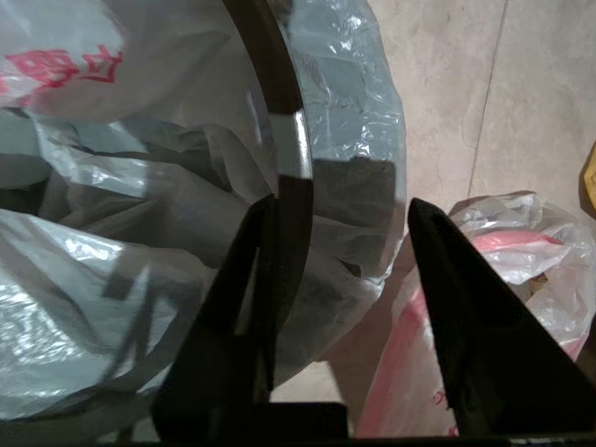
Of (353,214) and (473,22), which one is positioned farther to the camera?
(473,22)

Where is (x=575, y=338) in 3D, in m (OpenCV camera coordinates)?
(0.276, 0.114, 0.380)

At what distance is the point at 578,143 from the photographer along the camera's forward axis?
48.9 cm

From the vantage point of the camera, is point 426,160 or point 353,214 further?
point 426,160

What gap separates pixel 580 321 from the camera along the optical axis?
379 mm

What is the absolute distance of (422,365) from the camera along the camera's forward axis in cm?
40.5

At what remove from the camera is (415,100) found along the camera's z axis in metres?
0.440

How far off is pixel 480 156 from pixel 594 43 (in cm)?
17.9

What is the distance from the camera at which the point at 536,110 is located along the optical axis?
46.4cm

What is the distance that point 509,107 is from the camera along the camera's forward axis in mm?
458

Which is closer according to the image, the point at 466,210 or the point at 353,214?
the point at 353,214

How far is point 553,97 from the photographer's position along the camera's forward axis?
46.1 cm

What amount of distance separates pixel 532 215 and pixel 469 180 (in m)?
0.085

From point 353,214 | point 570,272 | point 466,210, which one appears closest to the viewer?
point 353,214

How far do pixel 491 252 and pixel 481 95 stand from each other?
18.1 centimetres

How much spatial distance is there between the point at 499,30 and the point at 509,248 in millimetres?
240

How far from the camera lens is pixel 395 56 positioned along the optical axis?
0.417 meters

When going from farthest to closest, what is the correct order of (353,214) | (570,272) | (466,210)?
(466,210)
(570,272)
(353,214)

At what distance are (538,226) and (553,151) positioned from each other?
111mm

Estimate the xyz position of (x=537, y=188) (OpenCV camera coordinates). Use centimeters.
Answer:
(31.2, -4.6, 50.2)

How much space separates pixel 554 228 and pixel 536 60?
0.194 m

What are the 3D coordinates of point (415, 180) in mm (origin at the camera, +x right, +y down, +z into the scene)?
(143, -52, 475)

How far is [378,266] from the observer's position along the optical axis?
171 millimetres
